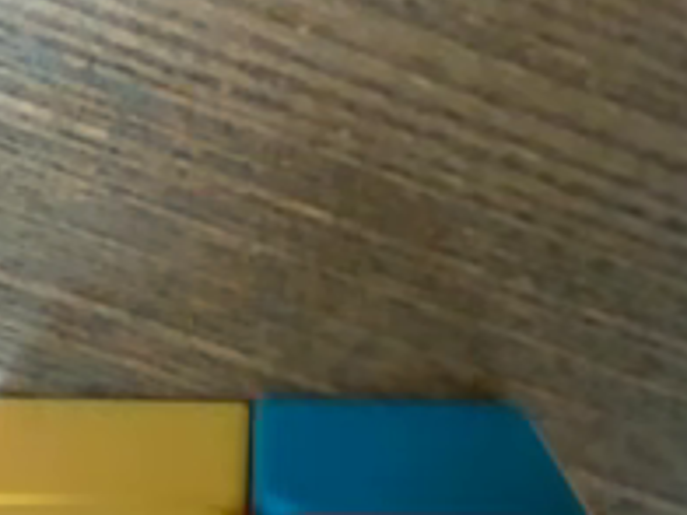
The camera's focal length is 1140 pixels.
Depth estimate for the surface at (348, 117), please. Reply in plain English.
In this image, the depth of the surface at (348, 117) is roughly 9.8 cm.
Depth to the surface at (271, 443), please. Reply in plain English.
From the viewpoint of this photo, the surface at (271, 443) is 9.2 cm away.
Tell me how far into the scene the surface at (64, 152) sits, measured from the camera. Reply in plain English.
The distance from the camera to the surface at (64, 152) is 9.7 cm.
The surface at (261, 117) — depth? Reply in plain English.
The distance from the camera to the surface at (261, 117) is 9.8 cm.
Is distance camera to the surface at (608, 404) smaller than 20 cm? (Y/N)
Y
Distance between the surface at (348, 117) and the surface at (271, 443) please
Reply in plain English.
The real-world distance between the surface at (348, 117) and the surface at (271, 443) is approximately 2.8 cm.
